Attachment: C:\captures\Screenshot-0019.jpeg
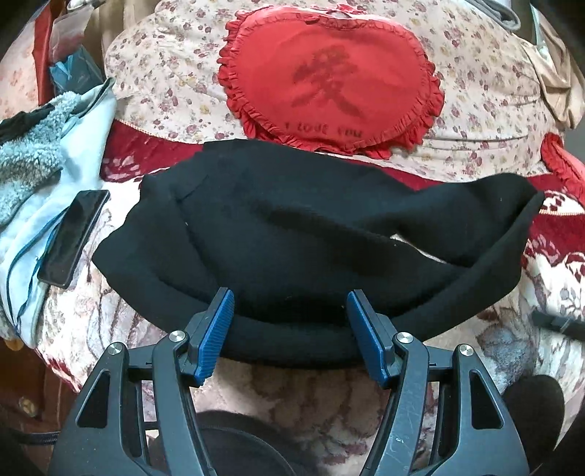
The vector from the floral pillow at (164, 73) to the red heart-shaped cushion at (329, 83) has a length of 44.2 cm.
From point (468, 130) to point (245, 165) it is 53.2 cm.
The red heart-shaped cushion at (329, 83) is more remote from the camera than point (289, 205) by 12.2 cm.
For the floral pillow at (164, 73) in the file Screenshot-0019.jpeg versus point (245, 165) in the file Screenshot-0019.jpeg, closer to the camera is point (245, 165) in the file Screenshot-0019.jpeg.
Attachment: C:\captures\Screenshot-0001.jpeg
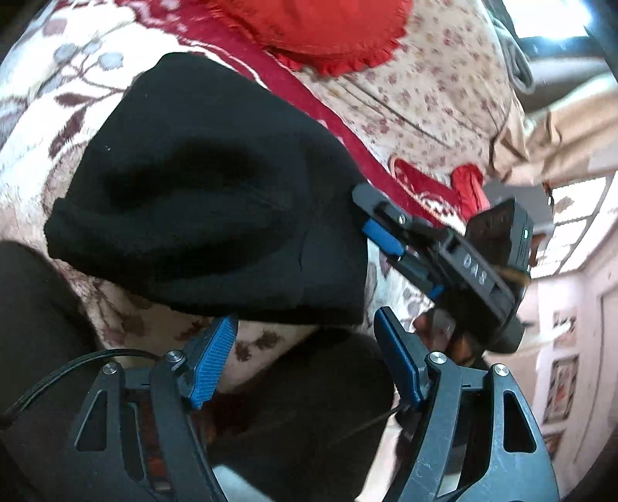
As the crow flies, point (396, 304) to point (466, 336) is 21.0 cm.
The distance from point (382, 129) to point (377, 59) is 20.5 cm.
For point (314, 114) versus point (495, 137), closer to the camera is point (314, 114).
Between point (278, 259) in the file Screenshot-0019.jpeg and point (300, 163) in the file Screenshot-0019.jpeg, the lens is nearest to point (278, 259) in the file Screenshot-0019.jpeg.
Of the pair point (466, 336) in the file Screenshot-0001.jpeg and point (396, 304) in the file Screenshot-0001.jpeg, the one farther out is point (396, 304) in the file Screenshot-0001.jpeg.
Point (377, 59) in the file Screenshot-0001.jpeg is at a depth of 33.8 cm.
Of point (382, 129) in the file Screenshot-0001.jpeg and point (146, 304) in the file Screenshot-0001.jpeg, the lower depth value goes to point (146, 304) in the file Screenshot-0001.jpeg.
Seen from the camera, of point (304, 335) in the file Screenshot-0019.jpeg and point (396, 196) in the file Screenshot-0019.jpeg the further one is point (396, 196) in the file Screenshot-0019.jpeg.
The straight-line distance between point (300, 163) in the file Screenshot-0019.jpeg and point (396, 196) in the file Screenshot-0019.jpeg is 11.5 cm.
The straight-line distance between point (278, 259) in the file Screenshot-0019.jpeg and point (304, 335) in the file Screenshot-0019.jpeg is 5.6 cm.
